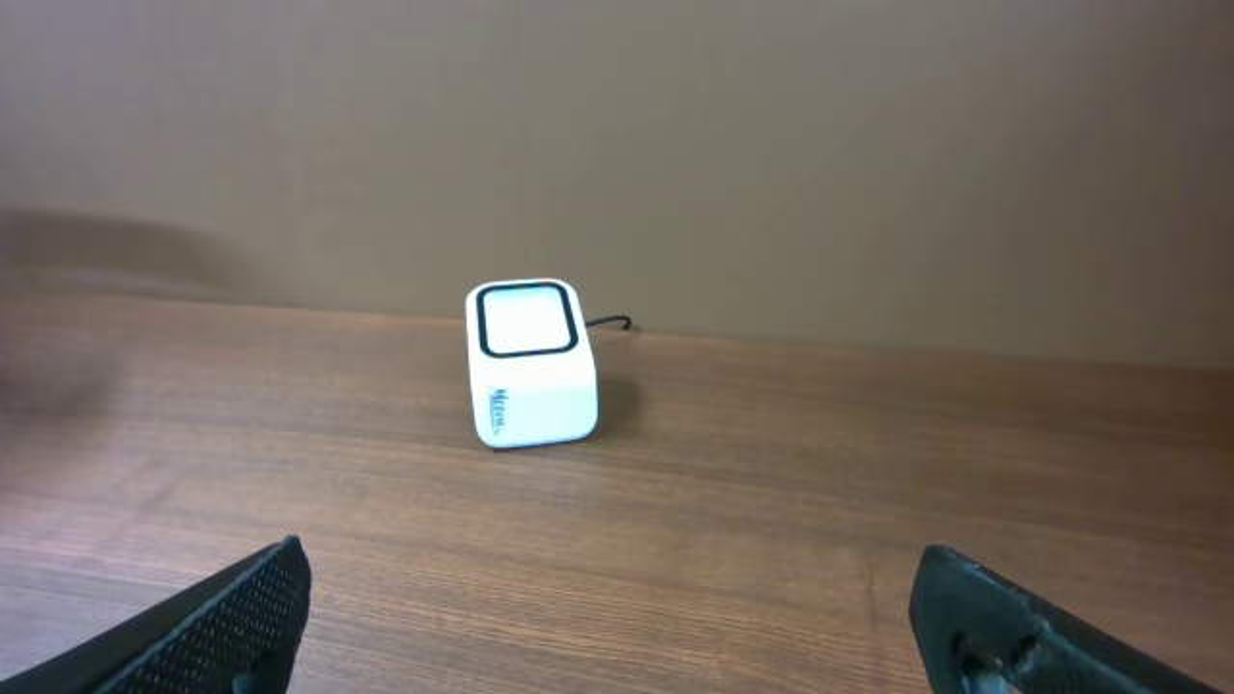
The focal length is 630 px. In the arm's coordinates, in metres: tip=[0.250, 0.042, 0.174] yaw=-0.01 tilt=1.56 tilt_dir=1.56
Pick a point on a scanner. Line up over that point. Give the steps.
Scanner: at (531, 361)
Going straight down, the gripper lands: below the image
Offset right in the image ≈ -0.057 m
Offset up in the image ≈ 0.326 m
Image right, in the arm's axes = (cos(yaw), sin(yaw)) = (cos(-0.01), sin(-0.01)) = (1.000, -0.010)
Image up, in the arm's axes = (-sin(yaw), cos(yaw)) = (0.010, 1.000)
Move = offset right * image right + offset up * image up = -0.057 * (1.000, -0.010) + 0.326 * (0.010, 1.000) = (-0.054, 0.327) m
Target = tip + move = (0.250, 0.042) + (-0.054, 0.327) = (0.196, 0.369) m
Length of the move = sqrt((-0.054)^2 + 0.327^2) = 0.331 m
Lined up to begin with (within 0.02 m)? 0.331 >= 0.02, so no
